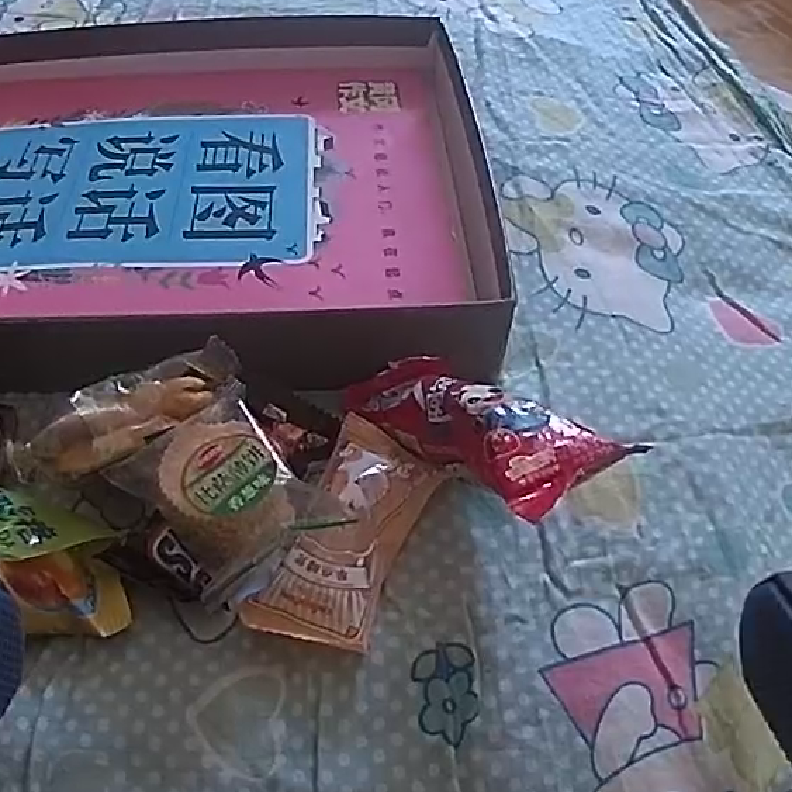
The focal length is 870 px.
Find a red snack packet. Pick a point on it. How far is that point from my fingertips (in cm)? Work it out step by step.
Where the fingertips would meet: pixel (392, 571), depth ≈ 12.9 cm
Red snack packet: pixel (532, 456), depth ≈ 20.9 cm
Forward = object depth − fingertip depth = 20.9 − 12.9 = 8.0 cm
Right of the fingertips ≈ 3.5 cm
Down from the fingertips ≈ -0.6 cm
Straight-line distance = √(forward² + right² + down²) = √(8.0² + 3.5² + (-0.6)²) = 8.8 cm
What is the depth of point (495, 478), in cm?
20.9
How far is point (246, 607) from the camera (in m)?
0.227
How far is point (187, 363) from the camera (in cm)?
25.1
